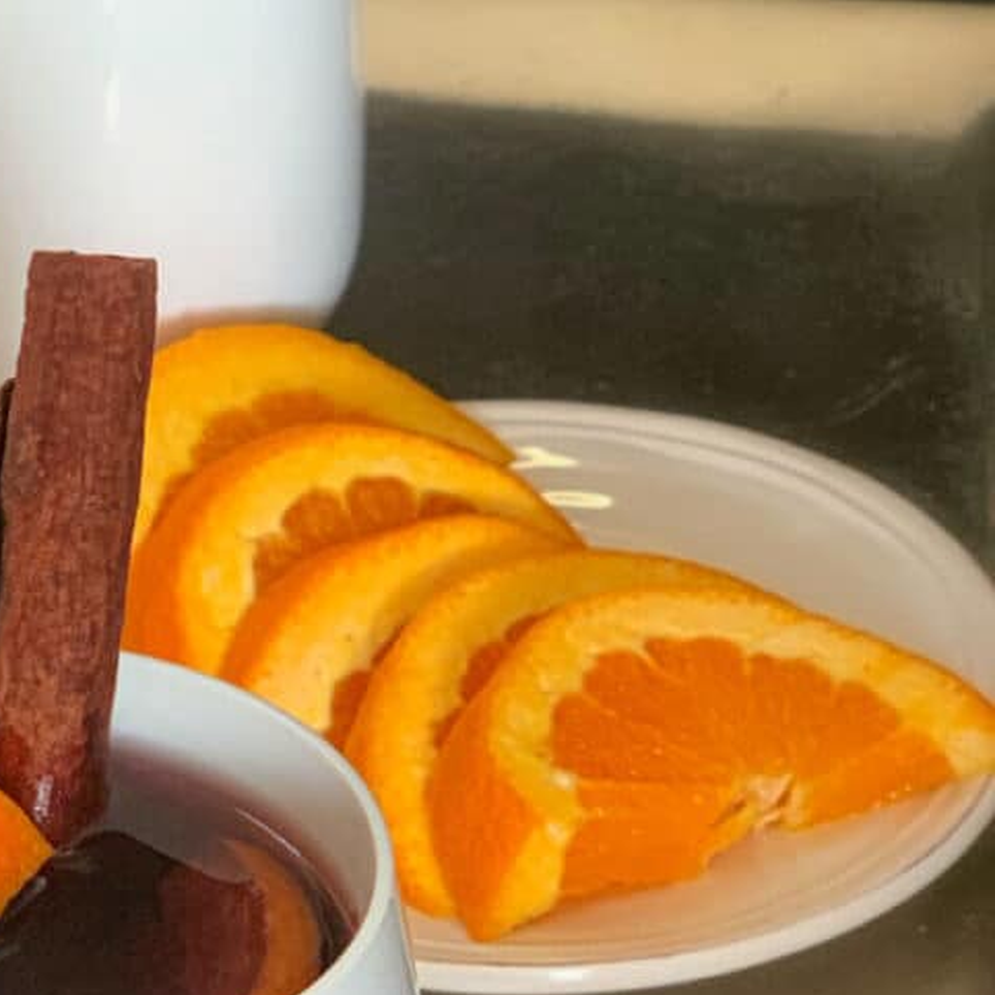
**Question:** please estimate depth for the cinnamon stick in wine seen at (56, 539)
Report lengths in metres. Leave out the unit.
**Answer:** 0.424

